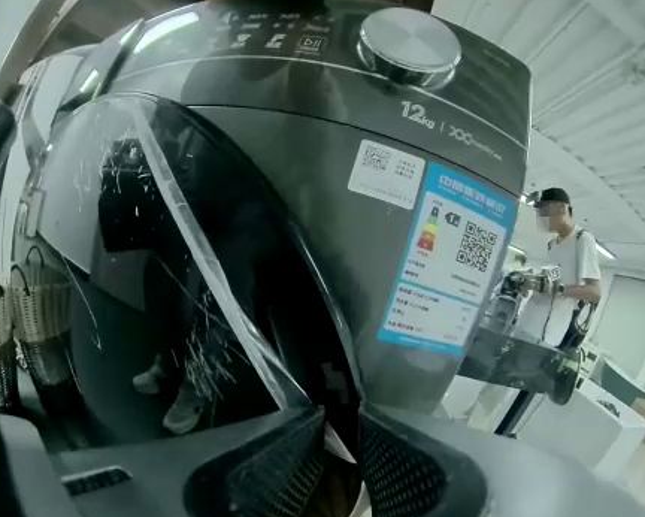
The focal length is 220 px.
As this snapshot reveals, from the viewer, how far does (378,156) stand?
12.5cm

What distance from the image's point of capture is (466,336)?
0.12 meters

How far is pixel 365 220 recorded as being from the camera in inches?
4.95

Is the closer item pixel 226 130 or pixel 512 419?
pixel 226 130

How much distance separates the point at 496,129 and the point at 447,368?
16.6 centimetres

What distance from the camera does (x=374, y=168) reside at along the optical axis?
0.12 metres

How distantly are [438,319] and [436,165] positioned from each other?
0.305 feet

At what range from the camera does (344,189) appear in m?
0.13

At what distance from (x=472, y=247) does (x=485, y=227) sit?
0.02 m

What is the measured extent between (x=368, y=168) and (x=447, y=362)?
13.2 centimetres

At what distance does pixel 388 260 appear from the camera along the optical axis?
0.12 m

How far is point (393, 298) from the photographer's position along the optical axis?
0.12 metres

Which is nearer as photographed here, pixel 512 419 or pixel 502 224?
pixel 502 224

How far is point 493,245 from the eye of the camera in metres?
0.12

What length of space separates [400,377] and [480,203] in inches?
4.75

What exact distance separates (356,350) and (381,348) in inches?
0.61

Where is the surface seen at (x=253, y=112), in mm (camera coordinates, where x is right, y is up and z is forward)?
(-45, 94, 134)

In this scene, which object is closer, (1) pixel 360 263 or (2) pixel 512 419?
(1) pixel 360 263

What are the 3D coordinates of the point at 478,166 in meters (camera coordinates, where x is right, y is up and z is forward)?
(0.096, 0.061, 0.121)

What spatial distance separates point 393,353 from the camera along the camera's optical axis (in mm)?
126

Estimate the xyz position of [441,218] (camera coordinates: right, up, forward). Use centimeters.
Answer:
(6.8, 2.5, 12.2)
